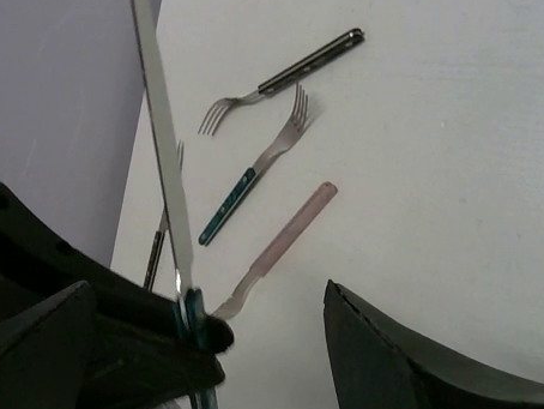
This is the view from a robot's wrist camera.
Tell me the distance from the viewpoint to the surface at column 211, row 234. In centimeters, please.

roughly 51 cm

Tell me the distance from the viewpoint to the surface at column 309, row 380. In centimeters, please.

roughly 39 cm

Tell me the distance from the viewpoint to the surface at column 324, row 205. In centimeters, please.

roughly 40 cm

